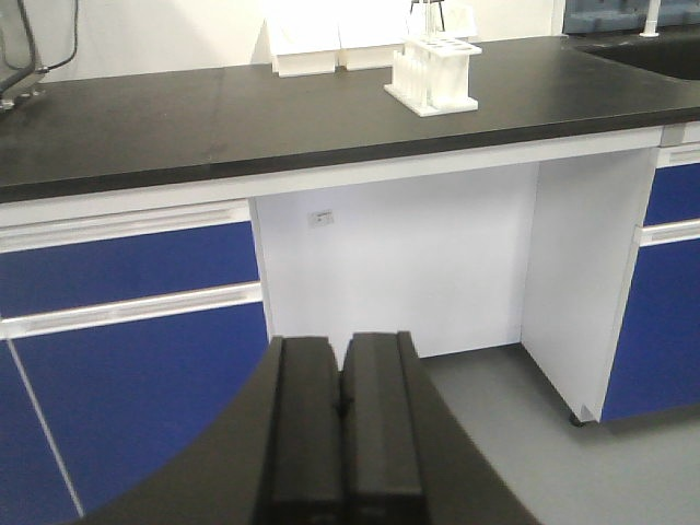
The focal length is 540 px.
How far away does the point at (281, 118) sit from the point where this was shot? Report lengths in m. Close to 0.929 metres.
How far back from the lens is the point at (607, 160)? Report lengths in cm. Depth: 100.6 centimetres.
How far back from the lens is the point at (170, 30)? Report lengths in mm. It's about 1353 millimetres away.
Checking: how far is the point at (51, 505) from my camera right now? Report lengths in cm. Looks like 100.3 centimetres.
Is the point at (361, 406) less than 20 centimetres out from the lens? Yes
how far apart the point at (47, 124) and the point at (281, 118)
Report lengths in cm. My estimate is 43.8 centimetres.
